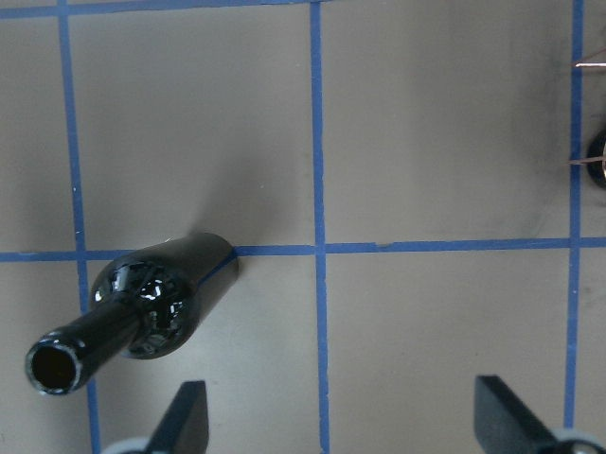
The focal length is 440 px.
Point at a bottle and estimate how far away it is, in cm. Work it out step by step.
Location: (154, 293)
Edge pixels: (110, 263), (148, 357)
Size in pixels = sqrt((148 - 110)^2 + (357 - 263)^2) = 101 px
Actual size: about 6.4 cm
Distance from the camera = focal length * actual size / size in pixels = 440 * 6.4 / 101 = 27.9 cm
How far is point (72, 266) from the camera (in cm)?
44.2
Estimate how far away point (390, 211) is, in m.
0.424
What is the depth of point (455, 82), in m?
0.411
